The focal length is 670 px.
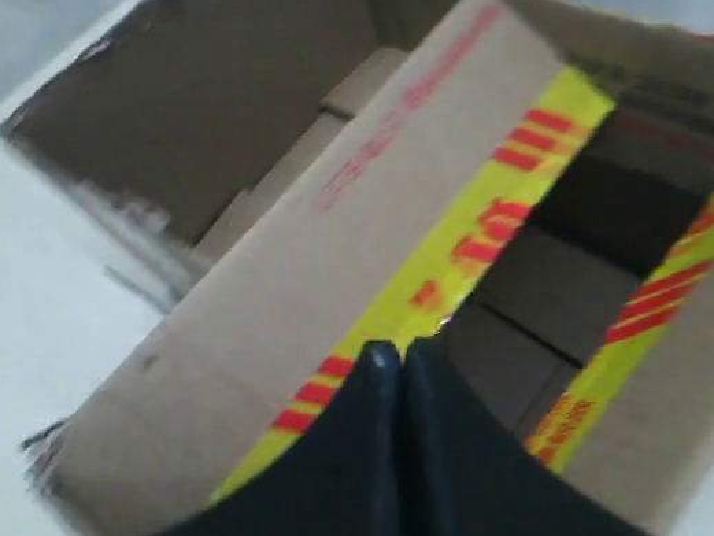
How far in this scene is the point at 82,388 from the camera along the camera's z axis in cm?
53.4

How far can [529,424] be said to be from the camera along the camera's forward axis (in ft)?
1.39

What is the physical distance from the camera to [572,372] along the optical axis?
0.43 metres

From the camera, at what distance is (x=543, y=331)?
0.45 metres

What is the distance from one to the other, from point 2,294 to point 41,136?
22.6 cm

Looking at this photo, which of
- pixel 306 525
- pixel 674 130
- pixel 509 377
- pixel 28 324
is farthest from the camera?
pixel 28 324

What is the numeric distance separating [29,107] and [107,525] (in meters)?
0.29

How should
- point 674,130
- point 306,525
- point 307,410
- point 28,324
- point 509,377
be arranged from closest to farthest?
point 306,525
point 307,410
point 674,130
point 509,377
point 28,324

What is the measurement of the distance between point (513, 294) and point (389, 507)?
41.7 cm

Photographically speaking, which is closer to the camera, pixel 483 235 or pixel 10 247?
pixel 483 235

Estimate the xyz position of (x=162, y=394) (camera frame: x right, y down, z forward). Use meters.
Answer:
(-0.073, 0.047, 0.260)

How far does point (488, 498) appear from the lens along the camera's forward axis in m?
0.07

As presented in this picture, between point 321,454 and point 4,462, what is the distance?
52.1 centimetres

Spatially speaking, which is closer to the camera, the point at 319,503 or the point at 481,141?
the point at 319,503

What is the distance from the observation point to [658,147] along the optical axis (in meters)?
0.33

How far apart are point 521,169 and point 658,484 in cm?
16.2

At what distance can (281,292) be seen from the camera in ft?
0.92

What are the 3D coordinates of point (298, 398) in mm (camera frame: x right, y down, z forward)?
(-23, 52, 274)

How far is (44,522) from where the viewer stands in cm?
48.4

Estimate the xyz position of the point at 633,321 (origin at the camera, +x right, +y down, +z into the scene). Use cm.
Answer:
(11.5, 2.2, 27.9)

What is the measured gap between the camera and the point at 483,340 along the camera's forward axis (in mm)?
462

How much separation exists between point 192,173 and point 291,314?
0.963ft

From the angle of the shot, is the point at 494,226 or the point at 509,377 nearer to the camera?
the point at 494,226
